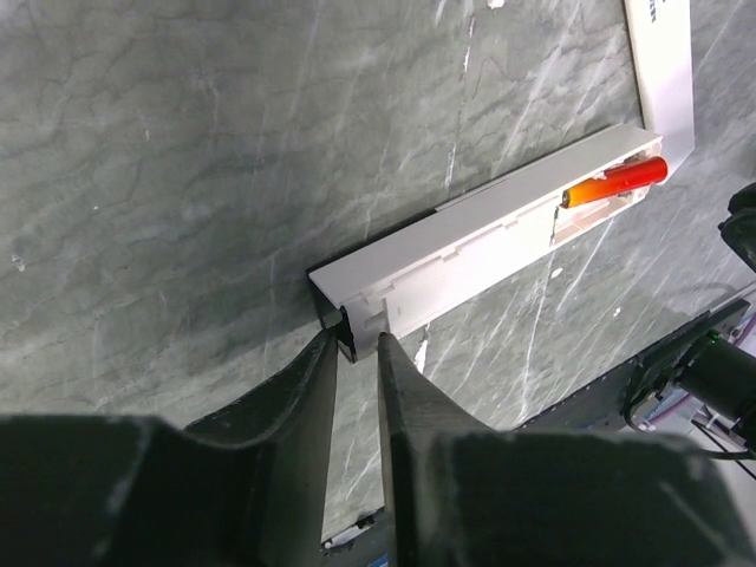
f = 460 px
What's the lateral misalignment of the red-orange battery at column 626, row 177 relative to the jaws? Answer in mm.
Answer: 99 millimeters to the right
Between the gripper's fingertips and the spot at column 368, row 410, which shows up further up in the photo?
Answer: the gripper's fingertips
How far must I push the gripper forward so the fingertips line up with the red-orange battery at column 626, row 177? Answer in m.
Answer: 0.062 meters
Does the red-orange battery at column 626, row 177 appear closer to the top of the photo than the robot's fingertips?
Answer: yes
